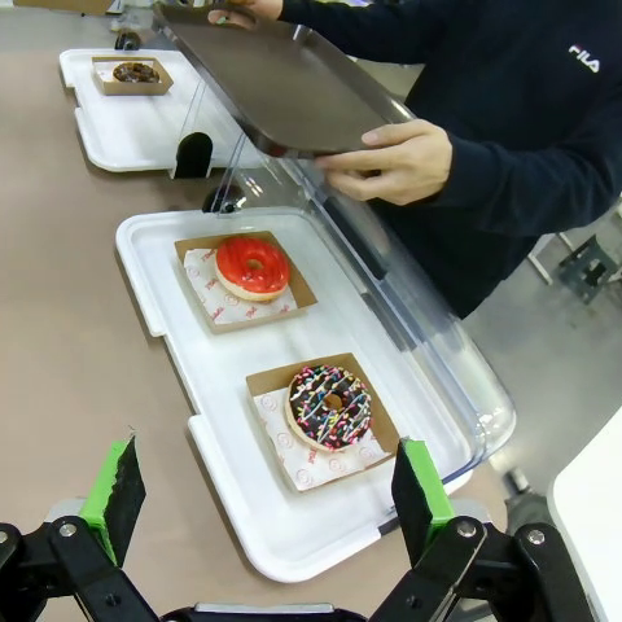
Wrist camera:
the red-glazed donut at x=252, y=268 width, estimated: 3.6in
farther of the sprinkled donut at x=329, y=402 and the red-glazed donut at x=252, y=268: the red-glazed donut
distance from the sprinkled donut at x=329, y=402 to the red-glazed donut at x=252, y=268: 7.6in
